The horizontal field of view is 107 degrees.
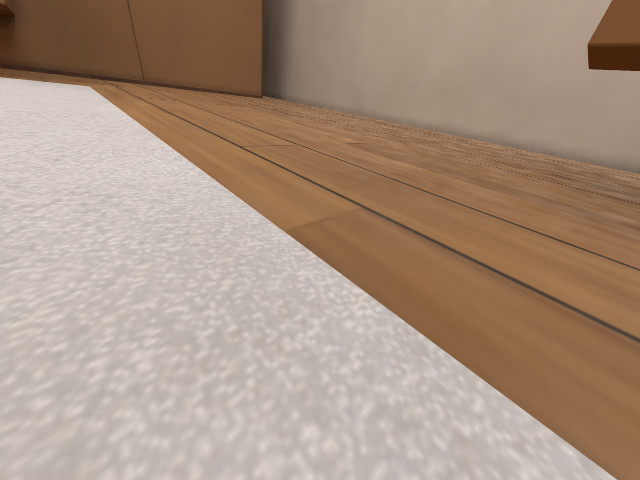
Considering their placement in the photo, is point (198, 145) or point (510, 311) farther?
point (198, 145)

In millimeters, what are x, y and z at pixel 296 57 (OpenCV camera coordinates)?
(-147, -1145, 1492)

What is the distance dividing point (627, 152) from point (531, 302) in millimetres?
1017

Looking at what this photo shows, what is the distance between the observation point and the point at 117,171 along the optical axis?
172 millimetres

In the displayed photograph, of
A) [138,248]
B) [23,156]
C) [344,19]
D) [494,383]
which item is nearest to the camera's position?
[494,383]

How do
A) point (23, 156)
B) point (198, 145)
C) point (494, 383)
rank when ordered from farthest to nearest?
point (198, 145) > point (23, 156) > point (494, 383)

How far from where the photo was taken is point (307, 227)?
148 mm

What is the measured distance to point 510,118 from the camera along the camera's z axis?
0.851m

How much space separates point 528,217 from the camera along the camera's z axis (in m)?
0.221

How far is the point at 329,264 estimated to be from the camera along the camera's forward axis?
11.8 centimetres

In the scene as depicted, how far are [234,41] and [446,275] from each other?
1603 millimetres

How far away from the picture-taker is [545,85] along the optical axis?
0.769 metres

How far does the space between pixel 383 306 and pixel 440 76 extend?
121.0 centimetres

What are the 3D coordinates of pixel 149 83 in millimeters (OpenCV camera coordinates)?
(-771, -707, 1075)

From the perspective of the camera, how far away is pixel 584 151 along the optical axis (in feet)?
2.453

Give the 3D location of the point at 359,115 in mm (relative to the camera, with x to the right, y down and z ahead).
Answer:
(213, -672, 1284)

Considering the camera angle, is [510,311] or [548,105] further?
[548,105]

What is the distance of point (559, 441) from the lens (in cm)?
6.1

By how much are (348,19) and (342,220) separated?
4.898 feet

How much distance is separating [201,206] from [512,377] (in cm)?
16.4

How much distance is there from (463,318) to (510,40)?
3.766 ft

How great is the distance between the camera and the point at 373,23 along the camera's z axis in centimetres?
110.2

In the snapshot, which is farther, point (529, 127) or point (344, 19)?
point (344, 19)
